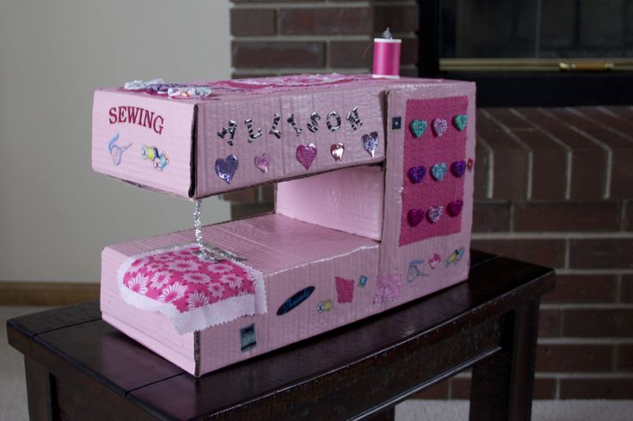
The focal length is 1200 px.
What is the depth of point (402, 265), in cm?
120.3
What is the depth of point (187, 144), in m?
1.002
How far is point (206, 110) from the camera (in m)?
1.006
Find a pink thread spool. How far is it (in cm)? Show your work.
Location: (386, 57)
Endpoints: (387, 28), (387, 77)
Span in pixels = 77 - 28 = 49 px
Physical span ~ 5.0 cm
Distance = focal length * physical span / span in pixels = 1200 * 5.0 / 49 = 122.4 cm
